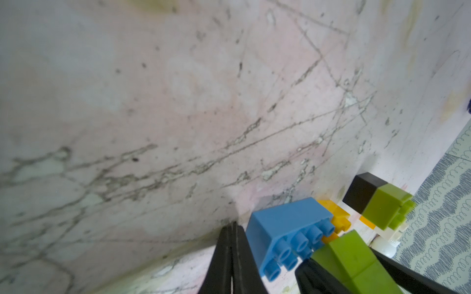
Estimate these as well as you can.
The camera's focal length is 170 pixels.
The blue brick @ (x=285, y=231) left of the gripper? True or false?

False

